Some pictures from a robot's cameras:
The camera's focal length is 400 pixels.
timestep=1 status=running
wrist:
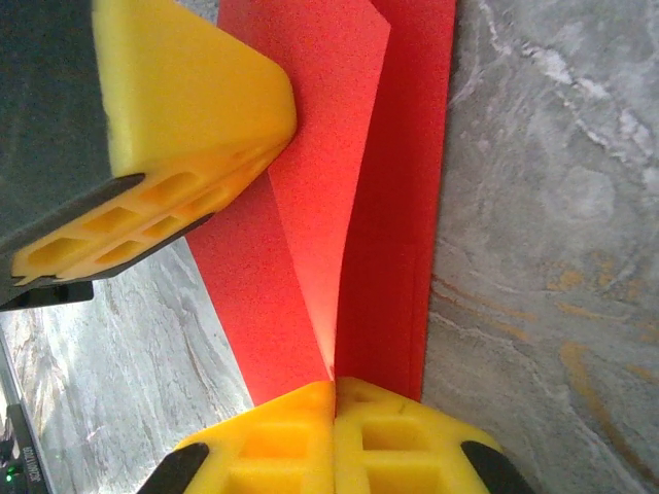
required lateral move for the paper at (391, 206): right
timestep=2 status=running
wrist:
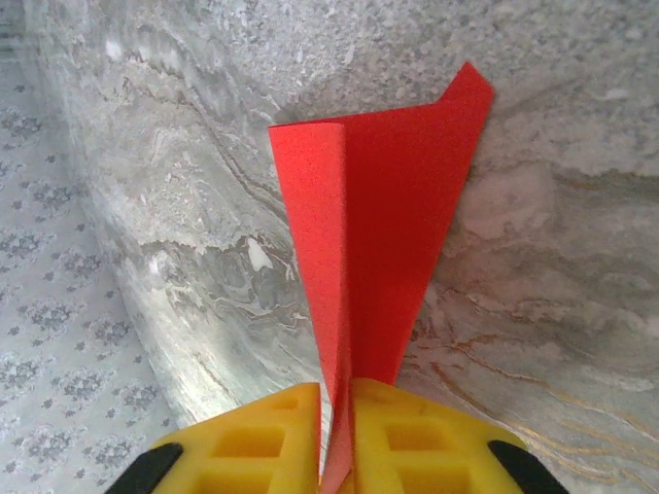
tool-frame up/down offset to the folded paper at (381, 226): 1.2 in up
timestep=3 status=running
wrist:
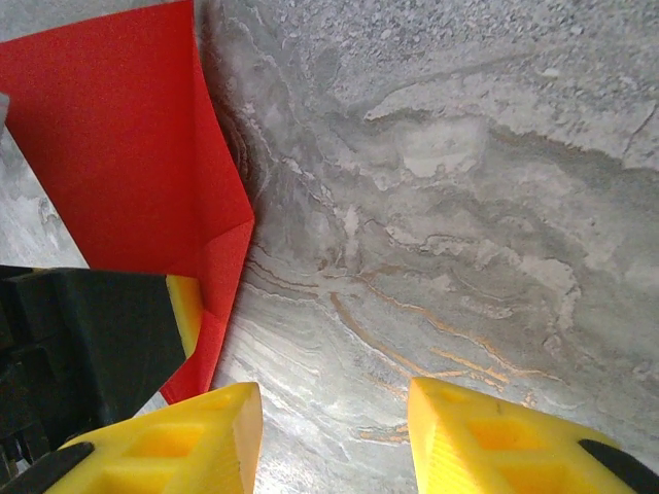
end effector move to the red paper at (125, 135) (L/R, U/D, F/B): 3.5 in left / 1.7 in up / 4.2 in forward
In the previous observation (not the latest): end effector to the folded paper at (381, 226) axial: 1.3 in
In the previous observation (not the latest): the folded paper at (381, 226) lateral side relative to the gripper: right
